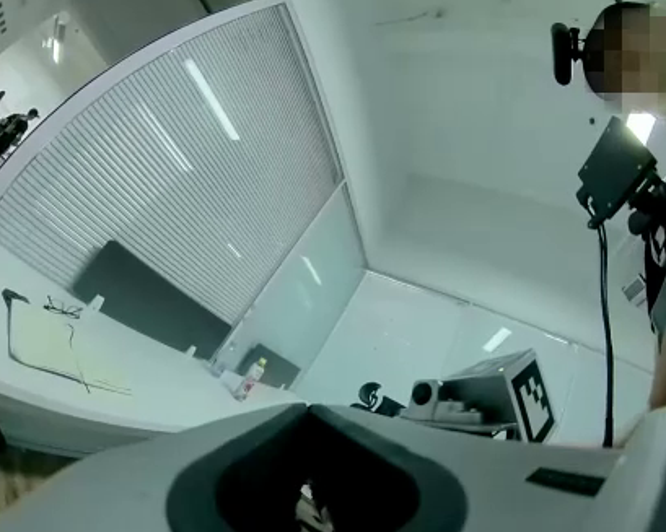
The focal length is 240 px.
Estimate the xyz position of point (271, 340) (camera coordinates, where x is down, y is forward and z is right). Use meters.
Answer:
(0.524, 1.626, -0.428)

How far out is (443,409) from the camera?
14.7 cm

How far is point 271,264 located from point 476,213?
2550 millimetres

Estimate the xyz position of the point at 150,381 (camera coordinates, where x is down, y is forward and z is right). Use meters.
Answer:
(0.317, 0.525, -0.496)

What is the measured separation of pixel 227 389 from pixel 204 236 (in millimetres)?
710

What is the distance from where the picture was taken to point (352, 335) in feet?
7.898

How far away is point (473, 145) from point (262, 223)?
93.23 inches

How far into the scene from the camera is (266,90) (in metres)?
1.055

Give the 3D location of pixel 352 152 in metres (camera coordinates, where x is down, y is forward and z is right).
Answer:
(-0.872, 1.803, 0.159)

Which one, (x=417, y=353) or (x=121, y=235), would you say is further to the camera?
(x=417, y=353)

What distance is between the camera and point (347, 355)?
7.557 ft

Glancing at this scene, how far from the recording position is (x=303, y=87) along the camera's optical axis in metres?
1.263

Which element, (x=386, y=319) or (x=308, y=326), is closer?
(x=308, y=326)

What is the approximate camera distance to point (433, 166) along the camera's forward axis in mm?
2805

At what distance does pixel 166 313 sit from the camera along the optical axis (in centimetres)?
89.9

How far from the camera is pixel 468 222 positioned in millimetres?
2723

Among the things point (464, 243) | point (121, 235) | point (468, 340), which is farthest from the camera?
point (464, 243)

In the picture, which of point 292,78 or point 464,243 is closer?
point 292,78

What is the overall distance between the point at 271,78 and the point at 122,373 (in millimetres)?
1377

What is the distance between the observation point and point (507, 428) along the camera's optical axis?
111 millimetres

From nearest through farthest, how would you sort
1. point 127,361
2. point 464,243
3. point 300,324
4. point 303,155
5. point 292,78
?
1. point 127,361
2. point 292,78
3. point 303,155
4. point 300,324
5. point 464,243

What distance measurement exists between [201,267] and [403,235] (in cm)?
228.8

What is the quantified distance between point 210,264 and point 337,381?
5.496 ft
